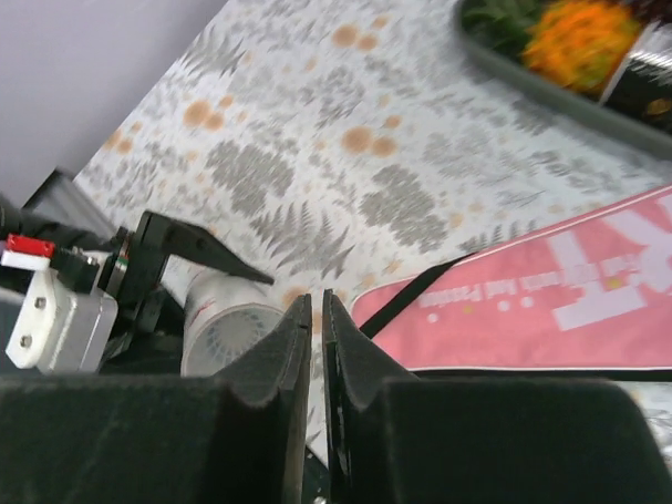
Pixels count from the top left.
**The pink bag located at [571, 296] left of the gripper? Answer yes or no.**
No

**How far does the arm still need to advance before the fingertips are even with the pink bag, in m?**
0.176 m

